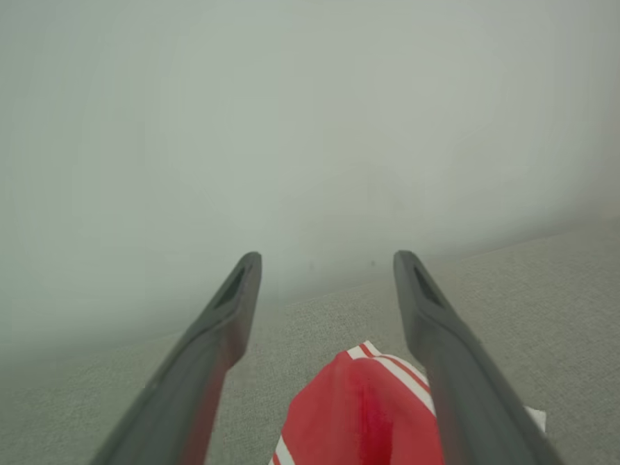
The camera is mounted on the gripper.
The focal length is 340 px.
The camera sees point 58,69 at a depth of 27.8 centimeters.
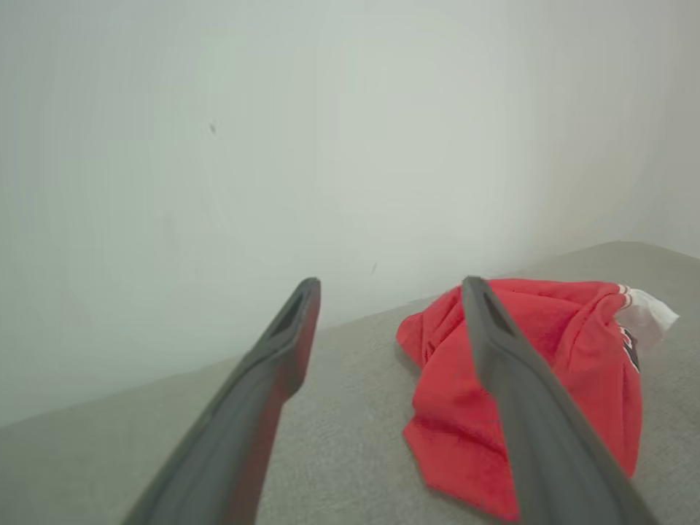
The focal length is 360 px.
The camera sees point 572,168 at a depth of 64.6 centimeters.
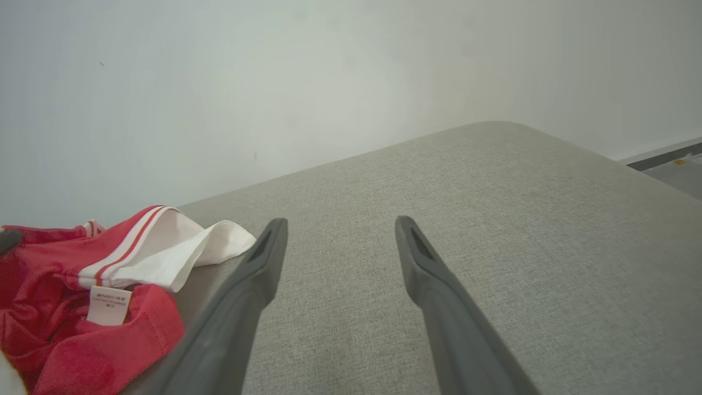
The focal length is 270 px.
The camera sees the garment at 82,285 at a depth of 19.1 centimeters.
